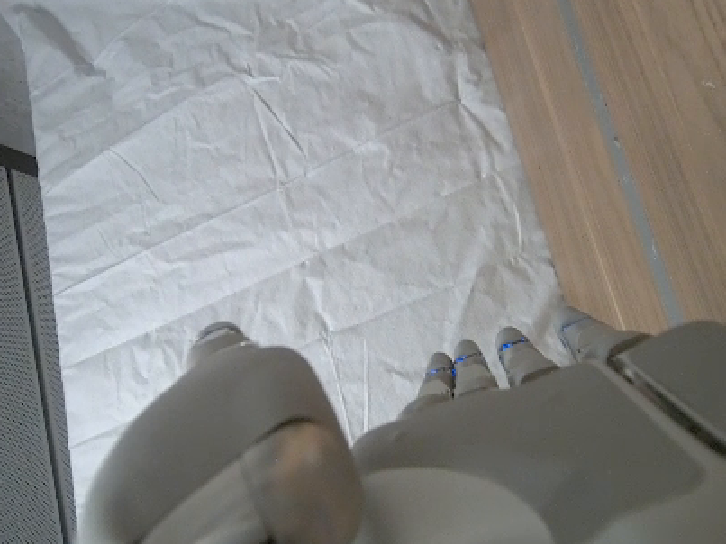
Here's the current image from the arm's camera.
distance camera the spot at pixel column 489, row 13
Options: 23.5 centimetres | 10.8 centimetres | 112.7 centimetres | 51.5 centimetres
51.5 centimetres
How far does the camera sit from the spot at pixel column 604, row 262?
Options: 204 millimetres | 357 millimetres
357 millimetres
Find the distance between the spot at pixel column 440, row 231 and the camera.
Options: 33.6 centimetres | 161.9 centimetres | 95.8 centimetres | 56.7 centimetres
56.7 centimetres
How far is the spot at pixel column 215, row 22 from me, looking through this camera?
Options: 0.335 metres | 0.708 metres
0.708 metres
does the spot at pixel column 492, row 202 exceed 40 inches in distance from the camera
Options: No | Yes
No
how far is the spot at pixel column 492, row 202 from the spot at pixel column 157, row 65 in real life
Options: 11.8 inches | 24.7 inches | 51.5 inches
24.7 inches
